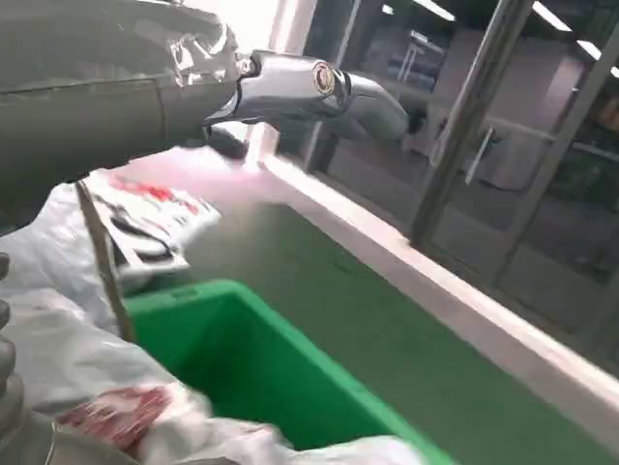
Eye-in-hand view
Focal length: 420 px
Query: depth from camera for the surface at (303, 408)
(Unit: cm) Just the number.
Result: 28.7
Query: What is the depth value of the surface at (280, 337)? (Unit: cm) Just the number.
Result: 30.2
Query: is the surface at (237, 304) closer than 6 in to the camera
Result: No.
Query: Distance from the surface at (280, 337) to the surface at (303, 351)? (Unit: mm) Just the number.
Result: 22
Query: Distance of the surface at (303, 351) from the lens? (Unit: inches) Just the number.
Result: 11.4
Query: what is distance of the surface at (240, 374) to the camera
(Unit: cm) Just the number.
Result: 32.4
